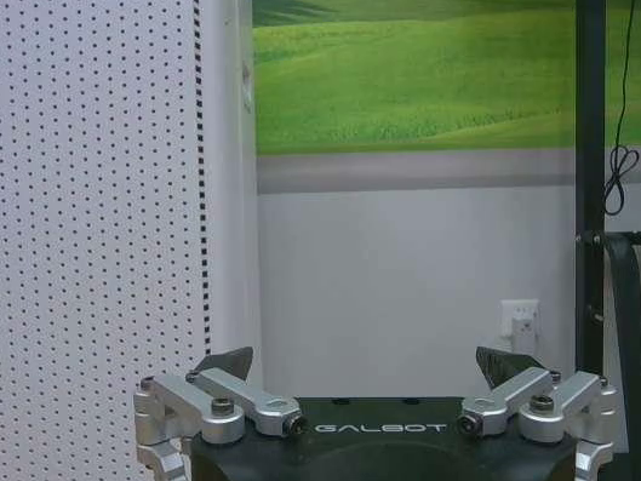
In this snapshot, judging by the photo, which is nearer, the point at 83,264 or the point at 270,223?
the point at 83,264

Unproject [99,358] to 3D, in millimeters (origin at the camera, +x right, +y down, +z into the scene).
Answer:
(-274, 147, 601)

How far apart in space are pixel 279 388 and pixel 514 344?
0.539 metres

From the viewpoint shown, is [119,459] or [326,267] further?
[326,267]

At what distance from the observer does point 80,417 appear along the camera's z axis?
0.605m

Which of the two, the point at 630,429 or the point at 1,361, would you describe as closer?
the point at 1,361

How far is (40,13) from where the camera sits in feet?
1.927

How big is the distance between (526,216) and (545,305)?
8.28 inches

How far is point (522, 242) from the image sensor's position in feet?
3.469

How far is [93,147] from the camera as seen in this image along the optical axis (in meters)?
0.592

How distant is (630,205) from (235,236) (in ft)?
2.998

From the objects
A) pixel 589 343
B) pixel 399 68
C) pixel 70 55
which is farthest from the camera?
pixel 399 68

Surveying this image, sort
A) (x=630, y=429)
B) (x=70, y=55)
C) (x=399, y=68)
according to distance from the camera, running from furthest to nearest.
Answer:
1. (x=399, y=68)
2. (x=630, y=429)
3. (x=70, y=55)

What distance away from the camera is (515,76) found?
1041 millimetres

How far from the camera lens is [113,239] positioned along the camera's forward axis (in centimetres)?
59.5

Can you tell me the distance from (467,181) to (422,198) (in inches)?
4.23

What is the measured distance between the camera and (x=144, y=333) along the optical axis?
0.599m

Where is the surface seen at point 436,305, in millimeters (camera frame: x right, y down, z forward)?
(265, 149, 1070)

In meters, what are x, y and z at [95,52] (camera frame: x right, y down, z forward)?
(-0.272, -0.227, 0.588)

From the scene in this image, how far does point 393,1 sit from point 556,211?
0.592m

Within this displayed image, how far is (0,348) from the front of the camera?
1.985 ft

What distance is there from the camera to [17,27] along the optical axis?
1.932 feet

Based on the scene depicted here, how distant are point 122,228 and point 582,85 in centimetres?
87.8
